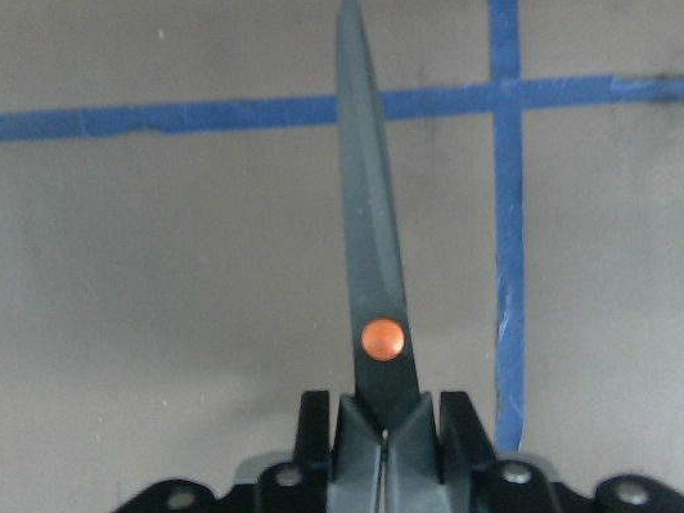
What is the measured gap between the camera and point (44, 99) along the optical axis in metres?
0.198

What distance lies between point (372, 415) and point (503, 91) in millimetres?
121

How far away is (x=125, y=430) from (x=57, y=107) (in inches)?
4.64

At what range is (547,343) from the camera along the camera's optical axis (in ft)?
0.716

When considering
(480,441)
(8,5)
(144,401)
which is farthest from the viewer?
(144,401)

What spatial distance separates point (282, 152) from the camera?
8.02 inches

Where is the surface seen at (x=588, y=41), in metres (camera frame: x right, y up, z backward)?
(0.083, 0.072, -0.200)

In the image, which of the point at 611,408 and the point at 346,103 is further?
the point at 611,408

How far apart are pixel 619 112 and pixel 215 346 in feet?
0.537

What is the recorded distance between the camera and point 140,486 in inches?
8.86

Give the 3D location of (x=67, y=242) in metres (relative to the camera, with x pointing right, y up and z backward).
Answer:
(-0.096, 0.005, -0.208)

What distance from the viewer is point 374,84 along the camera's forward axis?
0.146 metres

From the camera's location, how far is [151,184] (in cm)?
20.5

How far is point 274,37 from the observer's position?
197 millimetres

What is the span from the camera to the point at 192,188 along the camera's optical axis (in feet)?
0.675

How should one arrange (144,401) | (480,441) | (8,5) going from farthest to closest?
(144,401) > (8,5) > (480,441)

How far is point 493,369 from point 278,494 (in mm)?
129

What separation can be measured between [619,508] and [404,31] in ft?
0.506

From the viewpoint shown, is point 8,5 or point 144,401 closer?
point 8,5

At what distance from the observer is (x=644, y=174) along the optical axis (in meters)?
0.208

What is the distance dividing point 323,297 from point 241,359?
38 mm

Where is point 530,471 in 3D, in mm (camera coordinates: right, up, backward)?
(37, -43, -118)
